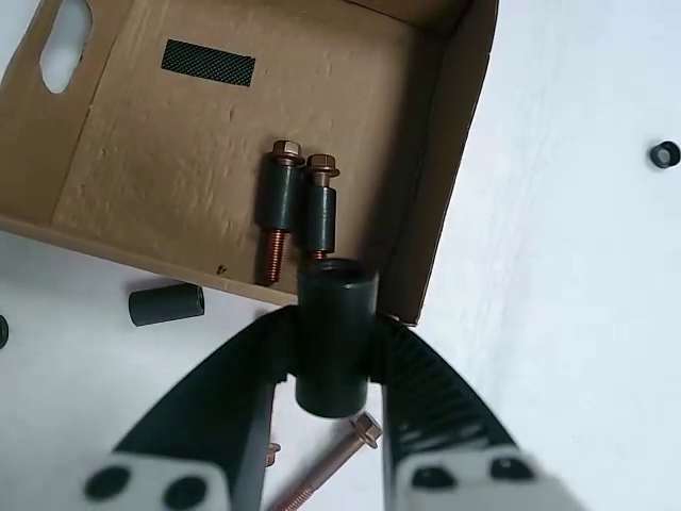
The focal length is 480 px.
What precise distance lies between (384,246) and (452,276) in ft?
0.140

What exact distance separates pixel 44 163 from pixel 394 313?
184mm

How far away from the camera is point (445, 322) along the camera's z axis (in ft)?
0.871

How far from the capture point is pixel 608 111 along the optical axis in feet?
0.957

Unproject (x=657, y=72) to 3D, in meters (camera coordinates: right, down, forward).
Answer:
(0.191, -0.114, 0.299)

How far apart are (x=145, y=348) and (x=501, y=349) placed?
190mm

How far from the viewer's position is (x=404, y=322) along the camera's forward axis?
0.208 meters

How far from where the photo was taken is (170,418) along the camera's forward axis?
0.298 feet

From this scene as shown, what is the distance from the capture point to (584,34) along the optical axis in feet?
0.975

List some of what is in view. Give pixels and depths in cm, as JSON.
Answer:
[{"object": "loose sleeve", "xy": [165, 307], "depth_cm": 23.7}, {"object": "cardboard box", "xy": [149, 161], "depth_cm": 25.8}, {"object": "black sleeve", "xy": [335, 309], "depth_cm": 12.3}]

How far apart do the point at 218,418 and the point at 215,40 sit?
23.9 centimetres

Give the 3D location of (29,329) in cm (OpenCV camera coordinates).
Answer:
(-16.2, 3.7, 24.3)

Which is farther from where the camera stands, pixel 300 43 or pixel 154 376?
pixel 300 43

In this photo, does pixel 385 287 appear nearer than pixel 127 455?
No

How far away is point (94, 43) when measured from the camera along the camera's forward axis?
24.8 cm

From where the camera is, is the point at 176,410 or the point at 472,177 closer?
the point at 176,410

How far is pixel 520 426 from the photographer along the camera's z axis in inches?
10.31

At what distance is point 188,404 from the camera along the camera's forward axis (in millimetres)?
96
